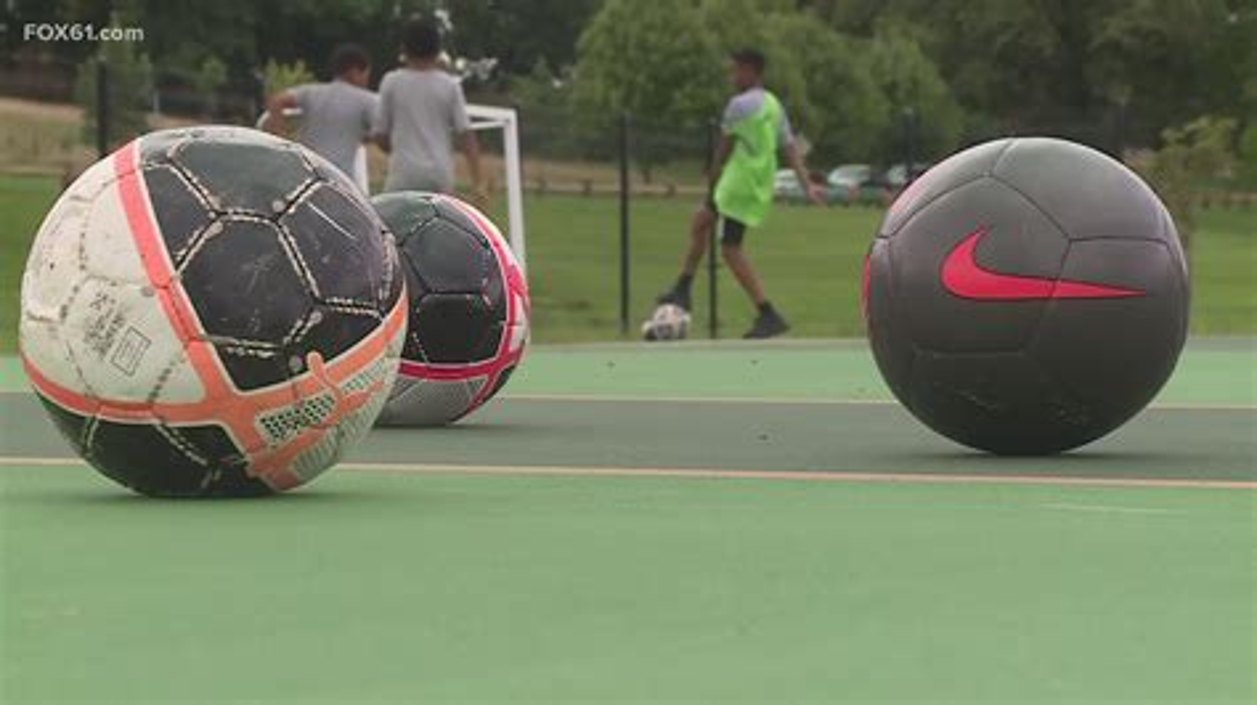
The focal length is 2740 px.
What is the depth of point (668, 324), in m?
21.250
